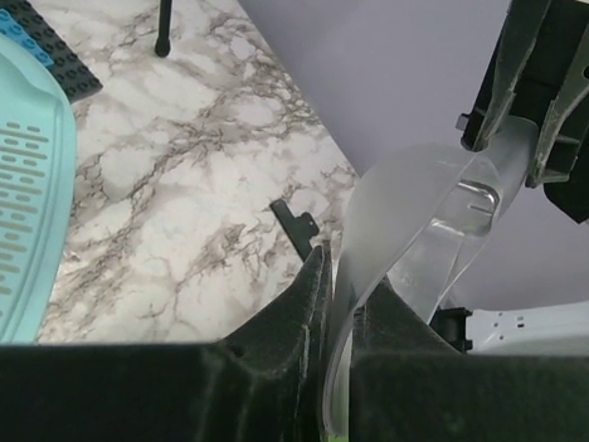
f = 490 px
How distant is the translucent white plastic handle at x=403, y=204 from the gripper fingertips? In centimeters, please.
The distance from the fingertips to the translucent white plastic handle at x=403, y=204 is 2.6 centimeters.
